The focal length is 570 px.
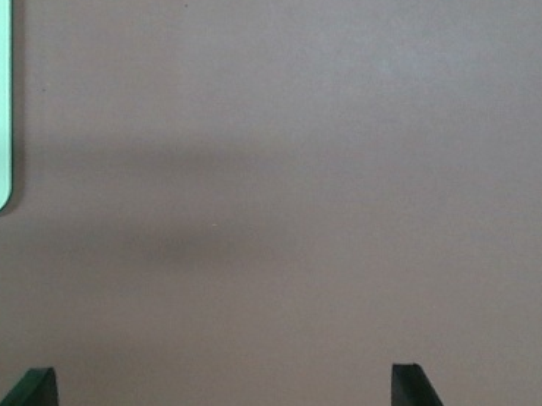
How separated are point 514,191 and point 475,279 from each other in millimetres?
96

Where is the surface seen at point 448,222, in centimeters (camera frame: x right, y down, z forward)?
(17.7, 1.8, 56.7)

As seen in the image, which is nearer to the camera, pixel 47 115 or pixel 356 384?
pixel 47 115

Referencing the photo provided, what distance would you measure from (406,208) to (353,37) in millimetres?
176

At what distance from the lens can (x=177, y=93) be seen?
547mm

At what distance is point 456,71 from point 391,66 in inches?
2.44

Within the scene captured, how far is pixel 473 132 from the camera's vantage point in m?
0.550

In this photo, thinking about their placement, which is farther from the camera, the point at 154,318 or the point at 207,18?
the point at 154,318

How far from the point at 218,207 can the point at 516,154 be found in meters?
0.296

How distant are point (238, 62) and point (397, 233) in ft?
0.759

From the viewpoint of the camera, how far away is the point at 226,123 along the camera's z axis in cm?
55.2

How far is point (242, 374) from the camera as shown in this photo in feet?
1.976

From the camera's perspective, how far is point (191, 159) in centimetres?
55.9

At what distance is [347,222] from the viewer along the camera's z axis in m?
0.569

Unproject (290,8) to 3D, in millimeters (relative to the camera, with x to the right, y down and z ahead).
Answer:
(19, -186, 529)

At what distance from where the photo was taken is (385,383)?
0.602m

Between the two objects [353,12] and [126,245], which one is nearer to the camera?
[353,12]

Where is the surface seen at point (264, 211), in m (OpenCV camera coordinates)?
(-0.007, 0.008, 0.568)

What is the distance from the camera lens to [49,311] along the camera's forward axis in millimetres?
593

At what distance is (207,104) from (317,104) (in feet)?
0.351

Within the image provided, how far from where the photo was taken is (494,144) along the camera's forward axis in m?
0.552
